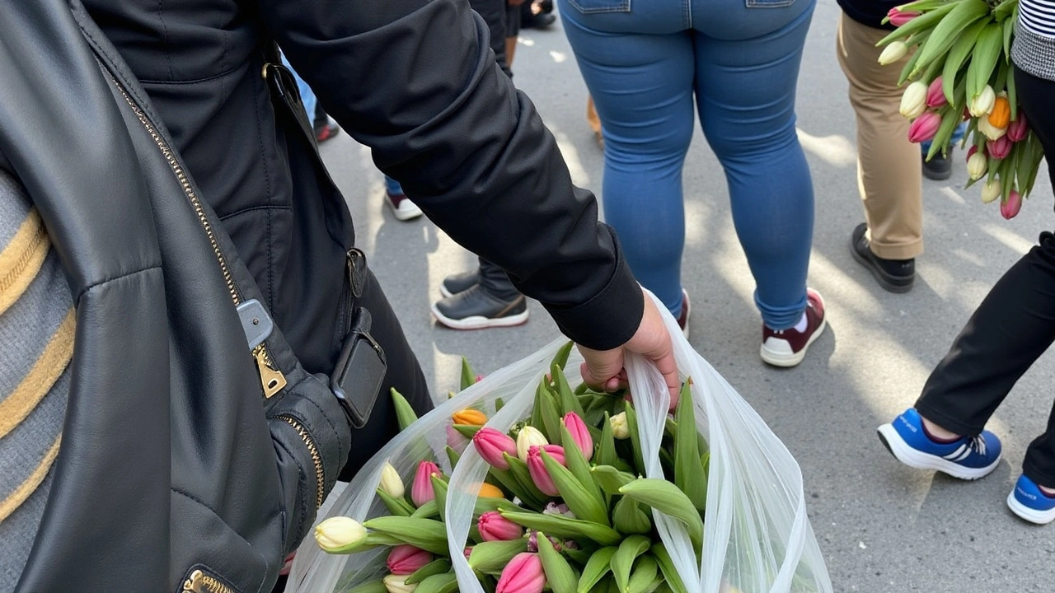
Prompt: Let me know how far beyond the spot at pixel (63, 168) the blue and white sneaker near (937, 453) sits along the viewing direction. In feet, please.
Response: 4.0

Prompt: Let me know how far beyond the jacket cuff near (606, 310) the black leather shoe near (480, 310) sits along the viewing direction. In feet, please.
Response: 5.3

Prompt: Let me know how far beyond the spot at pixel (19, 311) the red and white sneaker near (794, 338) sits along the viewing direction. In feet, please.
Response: 5.5

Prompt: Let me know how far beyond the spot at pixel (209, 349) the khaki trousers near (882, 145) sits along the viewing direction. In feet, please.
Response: 5.1

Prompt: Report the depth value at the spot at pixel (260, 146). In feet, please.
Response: 6.6

